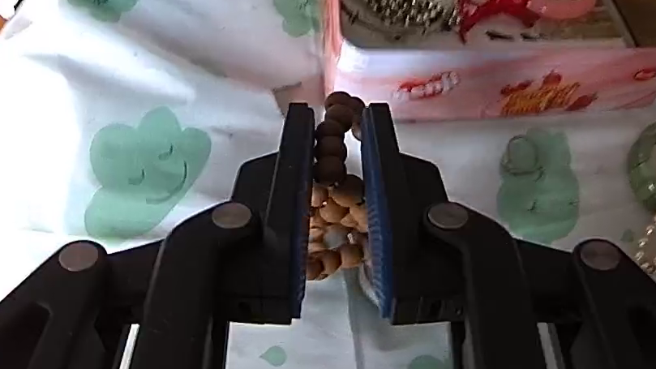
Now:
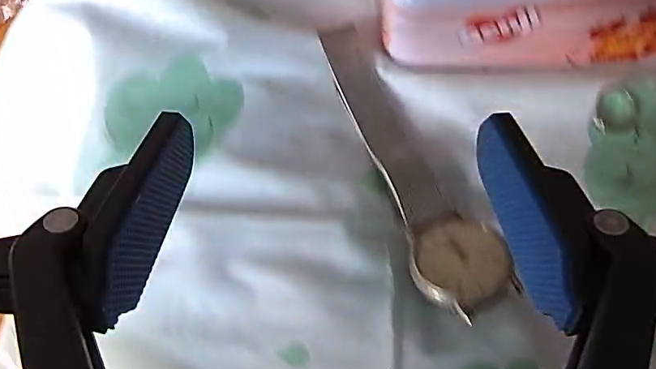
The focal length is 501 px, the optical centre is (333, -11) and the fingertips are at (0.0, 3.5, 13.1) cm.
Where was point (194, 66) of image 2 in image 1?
[167, 117]
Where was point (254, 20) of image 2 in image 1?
[214, 77]
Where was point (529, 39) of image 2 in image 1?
[449, 97]
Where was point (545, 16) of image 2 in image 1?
[463, 79]
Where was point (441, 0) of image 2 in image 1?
[378, 66]
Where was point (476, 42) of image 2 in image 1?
[405, 99]
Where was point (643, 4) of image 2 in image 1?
[547, 68]
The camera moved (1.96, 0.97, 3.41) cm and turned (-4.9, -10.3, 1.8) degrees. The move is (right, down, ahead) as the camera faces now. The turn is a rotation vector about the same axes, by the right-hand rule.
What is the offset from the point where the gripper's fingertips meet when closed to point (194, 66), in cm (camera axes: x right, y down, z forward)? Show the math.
Same point in image 1: (167, 117)
Lens distortion: too large to triangulate
Depth: about 18.2 cm
Right of the camera: about -5.2 cm
Down from the camera: about 2.9 cm
Offset = (right, down, depth) - fingertips = (-5.2, 2.9, 18.2) - (0.0, 3.5, 13.1) = (-5.2, -0.6, 5.1) cm
Between the fingers? no
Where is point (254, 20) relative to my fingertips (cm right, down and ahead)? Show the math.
Same point in image 1: (214, 77)
Lens distortion: small
With the camera's turn undone = (214, 77) rotated by (4.9, 10.3, -1.8) degrees = (309, 34)
Shift in x = 309 - 254 = 55 px
Pixels from centre = 309 - 333 = -24 px
Depth = (focal length * move right - pixels from centre * move ahead) / shift = (501 * 1.96 - (-24) * 3.41) / 55 = (981.96 - (-81.84)) / 55 = 1063.8 / 55 = 19.3 cm
Right of the camera = (x - centre x) * depth / focal length = (254 - 333) * 19.3 / 501 = -3.0 cm
Down from the camera = (y - centre y) * depth / focal length = (20 - (-11)) * 19.3 / 501 = 1.2 cm
Offset = (right, down, depth) - fingertips = (-3.0, 1.2, 19.3) - (0.0, 3.5, 13.1) = (-3.0, -2.3, 6.2) cm
Between the fingers? no
